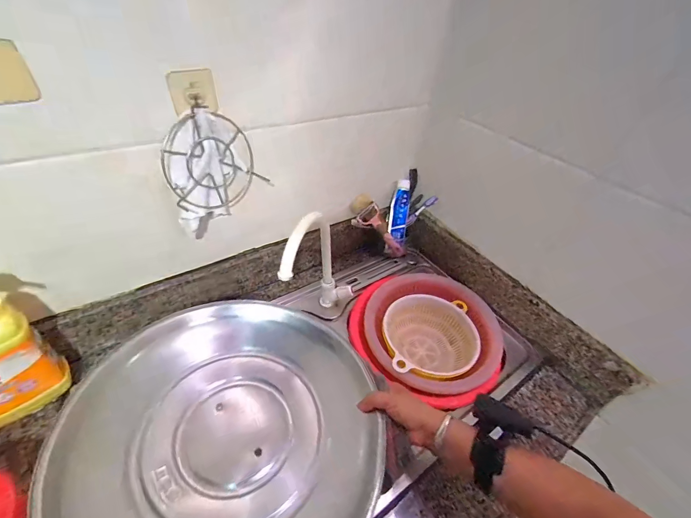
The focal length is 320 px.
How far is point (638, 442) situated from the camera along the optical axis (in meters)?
0.569

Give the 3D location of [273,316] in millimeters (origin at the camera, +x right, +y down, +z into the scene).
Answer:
(-130, 103, 573)

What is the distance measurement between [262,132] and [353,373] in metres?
0.455

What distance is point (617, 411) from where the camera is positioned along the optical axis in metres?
0.589

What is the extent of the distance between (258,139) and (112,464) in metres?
0.525

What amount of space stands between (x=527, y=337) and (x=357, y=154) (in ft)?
1.740

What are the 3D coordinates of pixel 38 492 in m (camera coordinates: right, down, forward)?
(-0.320, 0.243, 0.330)

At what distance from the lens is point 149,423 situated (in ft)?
1.417

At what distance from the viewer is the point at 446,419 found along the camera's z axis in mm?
443

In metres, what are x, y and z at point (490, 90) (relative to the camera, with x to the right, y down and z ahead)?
(0.209, -0.244, 0.460)

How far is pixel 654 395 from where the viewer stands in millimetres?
528

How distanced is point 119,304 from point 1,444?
0.242 metres

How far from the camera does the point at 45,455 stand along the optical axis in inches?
13.83

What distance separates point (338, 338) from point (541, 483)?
331 mm

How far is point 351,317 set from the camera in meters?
0.690

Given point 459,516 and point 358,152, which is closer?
point 459,516

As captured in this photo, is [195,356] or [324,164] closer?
[195,356]

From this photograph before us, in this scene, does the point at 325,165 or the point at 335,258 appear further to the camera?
the point at 335,258

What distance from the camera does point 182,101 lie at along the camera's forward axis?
0.454 m

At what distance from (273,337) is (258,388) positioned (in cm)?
8.6

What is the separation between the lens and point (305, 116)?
629mm
